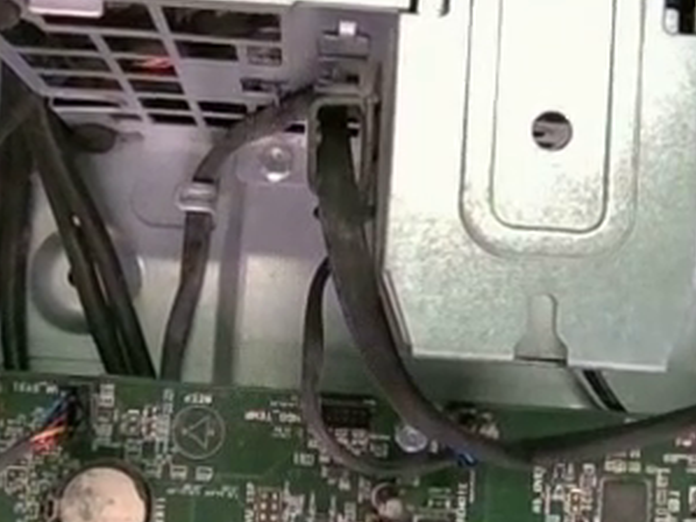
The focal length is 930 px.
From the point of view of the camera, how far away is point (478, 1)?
0.478 ft

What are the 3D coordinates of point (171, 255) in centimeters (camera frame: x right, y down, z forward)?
(-4.6, -0.1, 23.8)

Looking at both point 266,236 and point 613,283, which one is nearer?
point 613,283

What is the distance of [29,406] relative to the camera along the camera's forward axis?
0.701 feet

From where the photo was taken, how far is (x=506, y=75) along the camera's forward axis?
145mm

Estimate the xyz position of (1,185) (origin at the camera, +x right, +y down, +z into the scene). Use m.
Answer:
(-0.089, -0.019, 0.232)

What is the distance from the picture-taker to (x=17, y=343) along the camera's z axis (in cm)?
22.7

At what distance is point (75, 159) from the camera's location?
0.240 m

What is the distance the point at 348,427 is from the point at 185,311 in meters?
0.051

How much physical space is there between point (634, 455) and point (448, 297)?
106 millimetres

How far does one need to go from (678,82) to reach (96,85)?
0.117 metres

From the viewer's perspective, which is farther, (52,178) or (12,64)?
(52,178)

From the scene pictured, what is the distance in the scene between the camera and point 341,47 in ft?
0.542

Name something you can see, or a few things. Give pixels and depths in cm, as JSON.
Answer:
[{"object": "metal drive cage", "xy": [548, 94], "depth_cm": 14.4}, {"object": "coin battery", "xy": [103, 504], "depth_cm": 20.7}]

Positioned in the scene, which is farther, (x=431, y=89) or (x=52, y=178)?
(x=52, y=178)

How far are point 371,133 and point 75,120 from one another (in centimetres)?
9.8

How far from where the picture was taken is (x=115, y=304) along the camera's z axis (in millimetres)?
228

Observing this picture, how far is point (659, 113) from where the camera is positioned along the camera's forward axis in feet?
0.477
